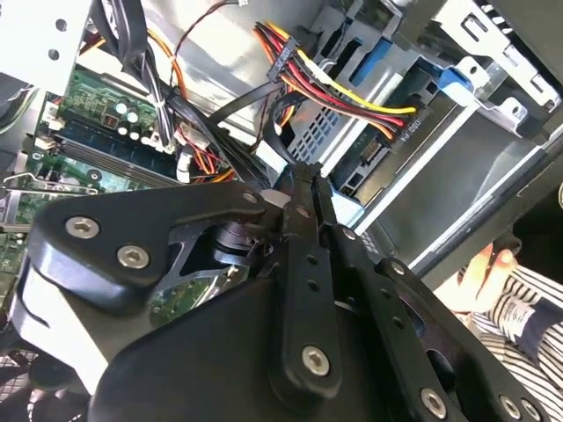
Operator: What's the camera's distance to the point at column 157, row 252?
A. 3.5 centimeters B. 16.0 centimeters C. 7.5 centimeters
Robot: C
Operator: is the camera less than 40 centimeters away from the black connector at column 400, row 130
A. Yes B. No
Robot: A
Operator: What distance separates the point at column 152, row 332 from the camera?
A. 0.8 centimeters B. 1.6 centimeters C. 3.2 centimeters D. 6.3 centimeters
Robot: D
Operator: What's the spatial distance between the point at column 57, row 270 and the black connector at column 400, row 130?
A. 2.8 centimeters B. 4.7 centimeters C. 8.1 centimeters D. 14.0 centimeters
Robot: D
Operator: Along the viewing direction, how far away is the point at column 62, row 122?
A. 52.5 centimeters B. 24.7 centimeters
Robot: B
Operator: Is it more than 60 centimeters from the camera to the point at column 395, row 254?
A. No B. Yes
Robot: A
